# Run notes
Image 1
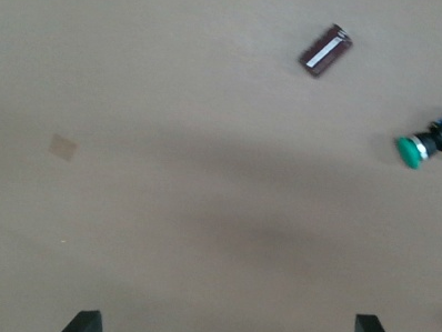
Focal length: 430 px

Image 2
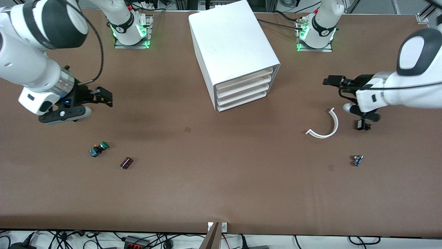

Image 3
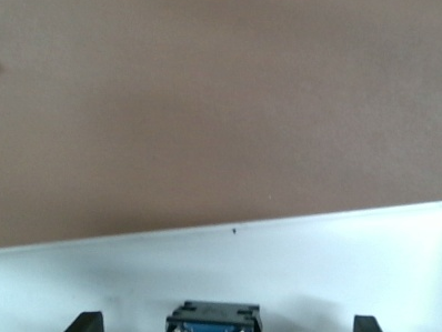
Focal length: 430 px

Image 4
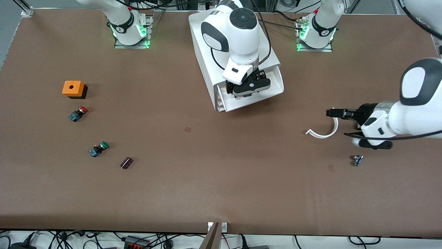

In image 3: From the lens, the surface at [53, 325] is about 22.0cm away.
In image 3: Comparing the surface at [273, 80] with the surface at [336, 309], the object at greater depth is the surface at [273, 80].
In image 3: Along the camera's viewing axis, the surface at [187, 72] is 40.7cm out.
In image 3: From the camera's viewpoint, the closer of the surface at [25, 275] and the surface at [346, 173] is the surface at [25, 275].
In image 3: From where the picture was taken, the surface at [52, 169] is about 43.0cm away.
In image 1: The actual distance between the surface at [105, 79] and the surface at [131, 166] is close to 10.2cm.
